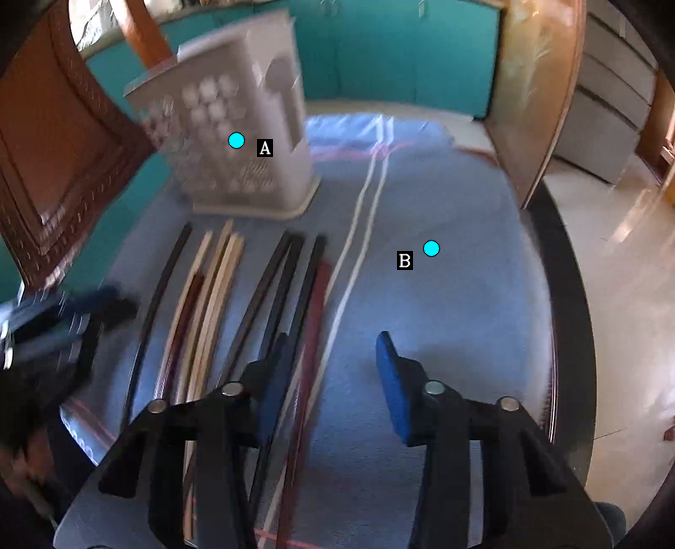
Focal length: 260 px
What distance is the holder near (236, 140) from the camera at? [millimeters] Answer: ~155 millimetres.
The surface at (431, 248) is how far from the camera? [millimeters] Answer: ~175 millimetres.
